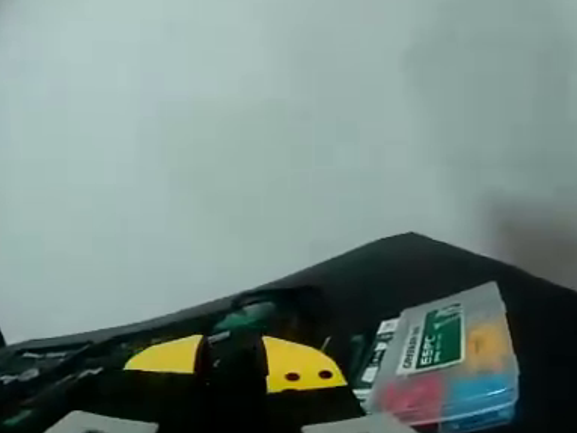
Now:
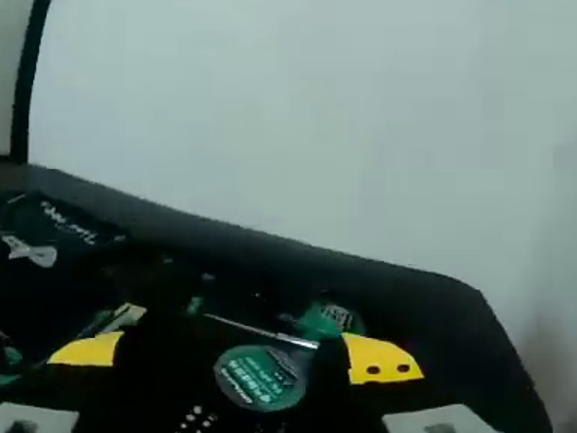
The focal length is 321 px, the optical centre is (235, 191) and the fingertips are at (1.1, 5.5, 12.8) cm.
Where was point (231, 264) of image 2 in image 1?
[173, 325]
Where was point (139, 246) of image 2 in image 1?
[100, 346]
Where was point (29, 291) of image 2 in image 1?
[23, 392]
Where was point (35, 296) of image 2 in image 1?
[27, 393]
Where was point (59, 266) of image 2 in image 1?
[41, 375]
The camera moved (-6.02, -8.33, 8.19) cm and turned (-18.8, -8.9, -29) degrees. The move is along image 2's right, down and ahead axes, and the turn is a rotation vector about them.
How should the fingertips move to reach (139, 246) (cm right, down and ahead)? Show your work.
Match in image 1: (100, 346)
Lens distortion: too large to triangulate
Depth ≈ 35.7 cm
Right of the camera ≈ -11.2 cm
Down from the camera ≈ 6.4 cm
From the fingertips = (right, down, depth) - fingertips = (-11.2, 6.4, 35.7) - (1.1, 5.5, 12.8) = (-12.3, 0.9, 22.9) cm
Is that point where the fingertips would close? no
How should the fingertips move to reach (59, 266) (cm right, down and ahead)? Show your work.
Match in image 1: (41, 375)
Lens distortion: too large to triangulate
Depth ≈ 27.2 cm
Right of the camera ≈ -17.2 cm
Down from the camera ≈ 7.3 cm
From the fingertips = (right, down, depth) - fingertips = (-17.2, 7.3, 27.2) - (1.1, 5.5, 12.8) = (-18.3, 1.8, 14.4) cm
Is that point where the fingertips would close? no
